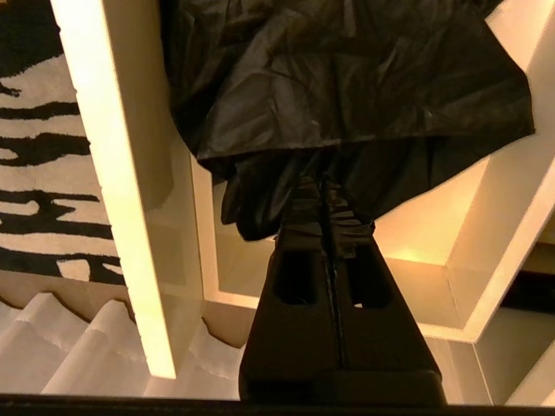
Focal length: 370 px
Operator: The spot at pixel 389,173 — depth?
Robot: 19.9 cm.
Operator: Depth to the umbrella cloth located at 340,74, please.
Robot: 14.8 cm.
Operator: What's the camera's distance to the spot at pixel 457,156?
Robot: 19.3 cm.
